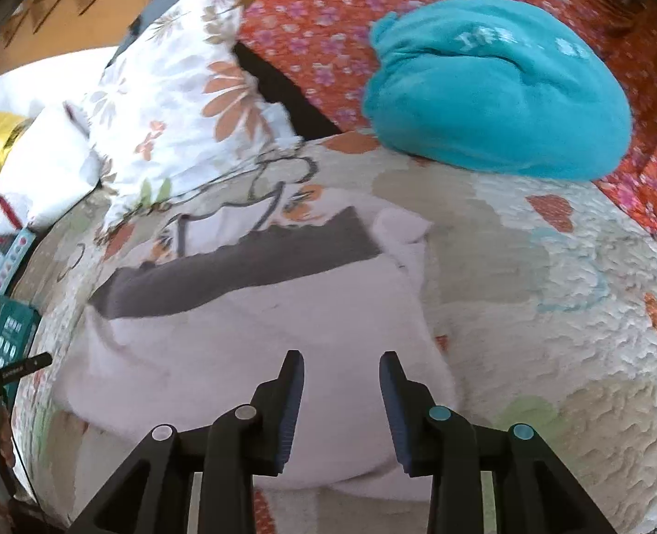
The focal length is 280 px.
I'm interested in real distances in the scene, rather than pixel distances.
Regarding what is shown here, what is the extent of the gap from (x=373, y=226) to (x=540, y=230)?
170 mm

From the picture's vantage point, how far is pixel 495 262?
8.28 inches

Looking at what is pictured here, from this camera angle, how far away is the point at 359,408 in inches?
5.66

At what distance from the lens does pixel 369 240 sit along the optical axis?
8.48 inches

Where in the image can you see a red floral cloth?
(317, 36)

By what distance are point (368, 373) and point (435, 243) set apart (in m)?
0.14

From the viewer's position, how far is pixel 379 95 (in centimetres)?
29.2

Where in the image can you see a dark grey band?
[253,262]

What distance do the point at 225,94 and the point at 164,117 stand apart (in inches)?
4.59

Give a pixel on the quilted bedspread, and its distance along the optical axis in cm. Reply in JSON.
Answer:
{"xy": [553, 318], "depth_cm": 16.3}

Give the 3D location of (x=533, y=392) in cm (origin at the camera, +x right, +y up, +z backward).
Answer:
(13.3, -8.0, -13.5)

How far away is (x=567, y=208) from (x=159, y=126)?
1.944 ft

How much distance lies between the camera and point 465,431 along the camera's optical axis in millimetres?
61

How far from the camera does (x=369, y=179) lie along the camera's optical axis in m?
0.32

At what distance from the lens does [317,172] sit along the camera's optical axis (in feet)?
1.17

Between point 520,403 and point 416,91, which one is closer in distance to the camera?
point 520,403

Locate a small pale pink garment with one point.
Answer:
(234, 336)

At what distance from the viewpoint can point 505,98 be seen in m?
0.21

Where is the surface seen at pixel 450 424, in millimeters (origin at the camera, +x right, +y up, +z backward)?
(34, -44, -66)

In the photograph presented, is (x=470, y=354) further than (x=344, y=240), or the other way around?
(x=344, y=240)

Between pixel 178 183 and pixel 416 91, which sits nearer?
pixel 416 91
